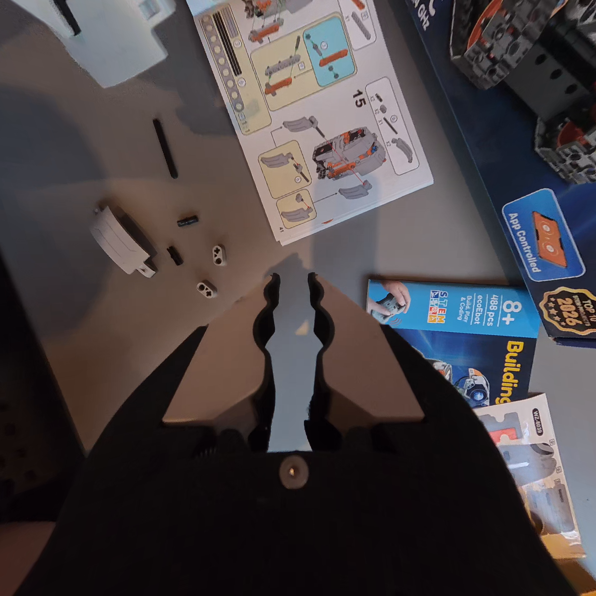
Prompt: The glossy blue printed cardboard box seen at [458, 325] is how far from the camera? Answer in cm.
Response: 18.8cm

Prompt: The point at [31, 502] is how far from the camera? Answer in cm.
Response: 20.8cm

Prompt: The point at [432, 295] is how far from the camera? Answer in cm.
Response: 18.8cm

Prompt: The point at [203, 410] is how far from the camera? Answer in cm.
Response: 6.6cm

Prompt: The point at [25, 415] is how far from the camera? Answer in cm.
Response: 20.6cm

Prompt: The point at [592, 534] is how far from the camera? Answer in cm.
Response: 19.3cm

